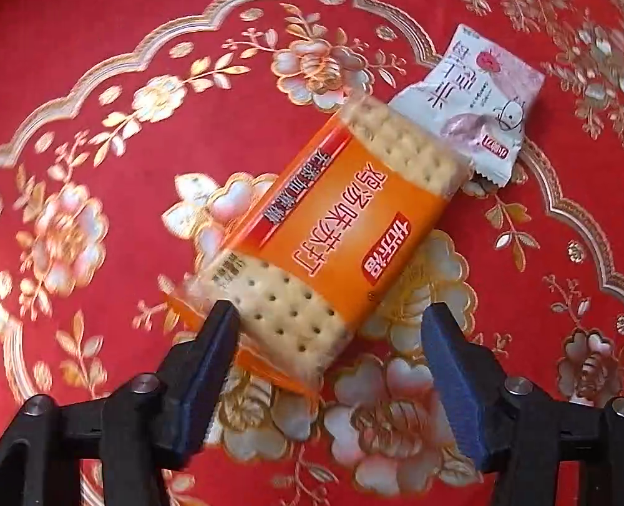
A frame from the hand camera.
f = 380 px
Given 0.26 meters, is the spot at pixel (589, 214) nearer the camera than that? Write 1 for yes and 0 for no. 1
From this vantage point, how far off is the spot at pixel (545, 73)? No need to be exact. 0.18 meters
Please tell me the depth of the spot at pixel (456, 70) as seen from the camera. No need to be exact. 0.16 meters
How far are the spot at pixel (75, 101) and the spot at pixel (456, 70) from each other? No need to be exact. 0.20 meters
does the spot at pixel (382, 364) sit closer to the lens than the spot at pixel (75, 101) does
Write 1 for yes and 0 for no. 1
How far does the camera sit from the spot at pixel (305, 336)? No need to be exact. 0.13 meters
